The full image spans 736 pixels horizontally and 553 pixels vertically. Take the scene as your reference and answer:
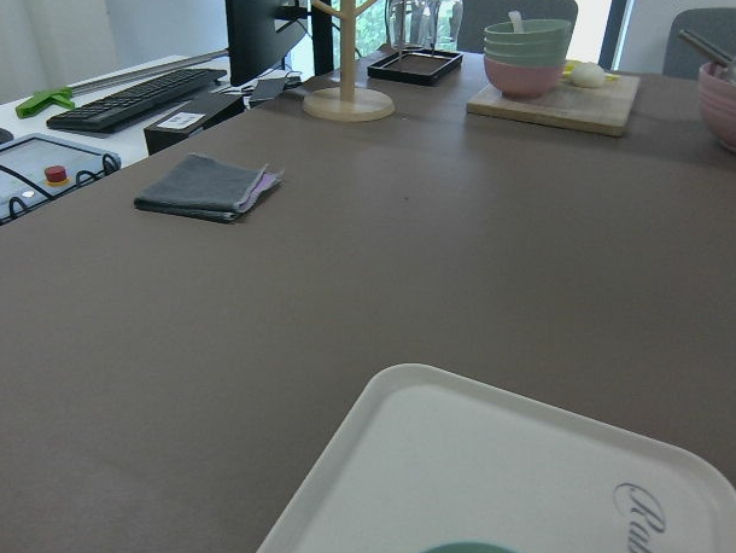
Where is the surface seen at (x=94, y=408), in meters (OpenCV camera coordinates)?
(-0.178, 0.086, 0.363)

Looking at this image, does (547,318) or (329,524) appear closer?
(329,524)

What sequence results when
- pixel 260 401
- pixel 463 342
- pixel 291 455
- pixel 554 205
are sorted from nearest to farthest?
pixel 291 455
pixel 260 401
pixel 463 342
pixel 554 205

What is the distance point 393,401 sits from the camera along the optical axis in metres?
0.372

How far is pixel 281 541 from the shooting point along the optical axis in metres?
0.283

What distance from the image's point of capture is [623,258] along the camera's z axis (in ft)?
1.755

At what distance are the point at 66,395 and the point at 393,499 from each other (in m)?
0.228

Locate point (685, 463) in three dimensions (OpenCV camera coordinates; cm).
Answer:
(18.5, 10.9, 32.8)

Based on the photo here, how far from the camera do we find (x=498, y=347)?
42.4cm

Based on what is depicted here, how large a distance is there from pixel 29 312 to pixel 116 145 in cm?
63.3

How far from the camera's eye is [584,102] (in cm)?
91.4

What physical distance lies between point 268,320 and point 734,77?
726 mm

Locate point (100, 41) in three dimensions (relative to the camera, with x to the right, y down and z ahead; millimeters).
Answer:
(-967, -850, 2020)

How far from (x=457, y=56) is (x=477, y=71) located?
0.064m

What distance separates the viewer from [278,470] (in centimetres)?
32.7

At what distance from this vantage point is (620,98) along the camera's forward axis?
0.939m

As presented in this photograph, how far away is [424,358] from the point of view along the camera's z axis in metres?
0.411

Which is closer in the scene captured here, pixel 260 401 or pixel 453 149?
pixel 260 401

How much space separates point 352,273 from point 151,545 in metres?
0.276

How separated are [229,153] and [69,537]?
535 mm

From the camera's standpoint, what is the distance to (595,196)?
25.55 inches

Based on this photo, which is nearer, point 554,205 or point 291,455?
point 291,455

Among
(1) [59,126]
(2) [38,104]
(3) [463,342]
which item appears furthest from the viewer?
(2) [38,104]
